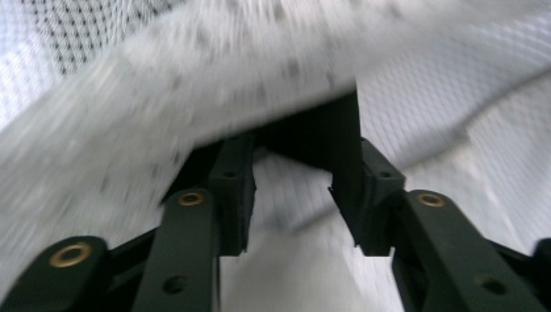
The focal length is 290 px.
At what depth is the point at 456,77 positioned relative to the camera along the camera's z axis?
191 mm

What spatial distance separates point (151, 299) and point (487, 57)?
23.7cm

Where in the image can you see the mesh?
[193, 77]

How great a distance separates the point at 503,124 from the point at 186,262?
0.214 metres

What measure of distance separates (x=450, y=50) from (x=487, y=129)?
5.8 centimetres

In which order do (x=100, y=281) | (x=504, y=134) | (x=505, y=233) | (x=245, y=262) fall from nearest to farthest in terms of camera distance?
1. (x=100, y=281)
2. (x=245, y=262)
3. (x=505, y=233)
4. (x=504, y=134)

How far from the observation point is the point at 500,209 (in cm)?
16.2

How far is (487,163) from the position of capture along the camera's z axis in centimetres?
17.3

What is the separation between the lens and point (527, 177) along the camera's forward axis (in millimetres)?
171

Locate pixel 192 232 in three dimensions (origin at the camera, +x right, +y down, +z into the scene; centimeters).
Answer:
(-1.8, 1.6, 6.1)

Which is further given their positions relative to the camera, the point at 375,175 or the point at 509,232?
the point at 509,232

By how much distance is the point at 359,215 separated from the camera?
0.275 feet

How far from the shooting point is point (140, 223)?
0.418 ft

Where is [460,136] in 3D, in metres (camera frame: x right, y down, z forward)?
(0.118, -0.013, 0.180)

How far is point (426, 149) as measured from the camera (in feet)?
0.571

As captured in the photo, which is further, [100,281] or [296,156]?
[296,156]

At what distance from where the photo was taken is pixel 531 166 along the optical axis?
0.174 meters

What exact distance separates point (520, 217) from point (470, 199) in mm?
29
